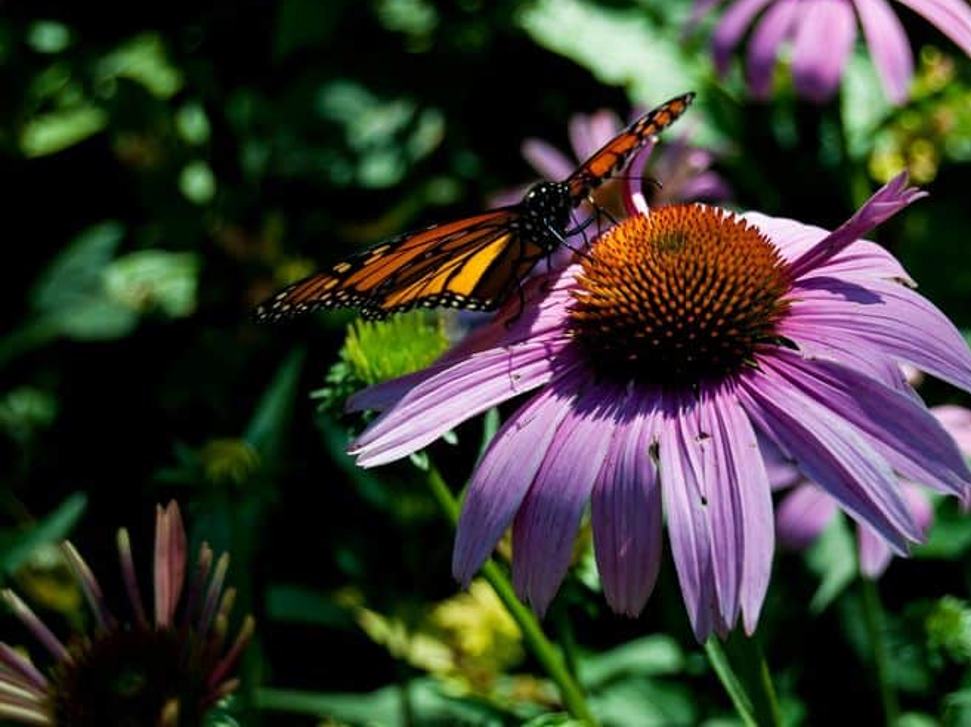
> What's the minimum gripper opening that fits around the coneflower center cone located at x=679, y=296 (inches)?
I'd put it at 1.4 in.
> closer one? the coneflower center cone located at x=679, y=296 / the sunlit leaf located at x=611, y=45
That would be the coneflower center cone.
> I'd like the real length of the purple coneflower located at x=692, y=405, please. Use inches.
It measures roughly 3.6 in.
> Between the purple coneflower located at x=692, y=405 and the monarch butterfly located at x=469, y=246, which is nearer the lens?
The purple coneflower is closer to the camera.
